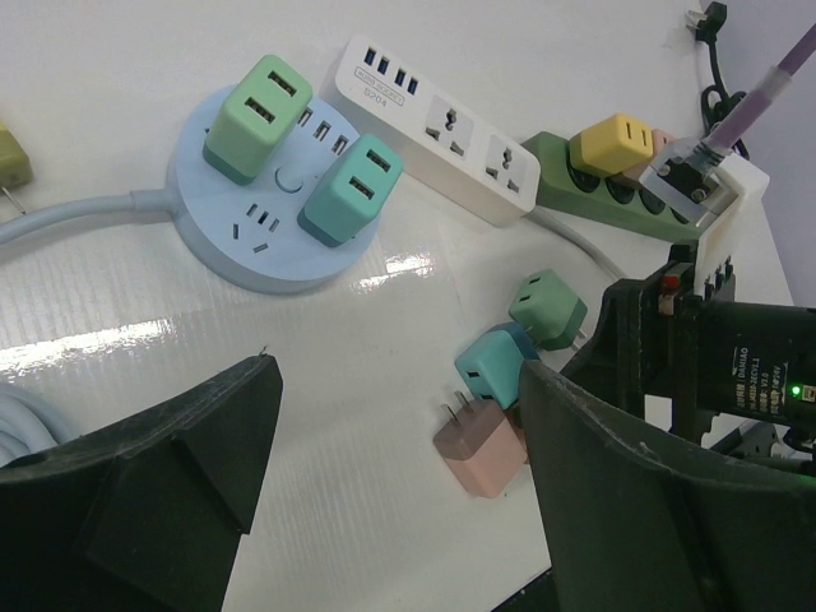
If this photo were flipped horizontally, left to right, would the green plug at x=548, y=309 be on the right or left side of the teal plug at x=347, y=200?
left
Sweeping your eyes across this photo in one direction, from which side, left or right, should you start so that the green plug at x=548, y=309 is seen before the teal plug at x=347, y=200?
right
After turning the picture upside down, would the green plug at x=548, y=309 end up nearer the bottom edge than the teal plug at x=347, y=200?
no
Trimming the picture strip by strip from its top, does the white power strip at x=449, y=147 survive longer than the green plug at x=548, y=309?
no
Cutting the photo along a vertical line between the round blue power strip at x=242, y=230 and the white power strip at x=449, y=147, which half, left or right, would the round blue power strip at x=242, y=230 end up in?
left
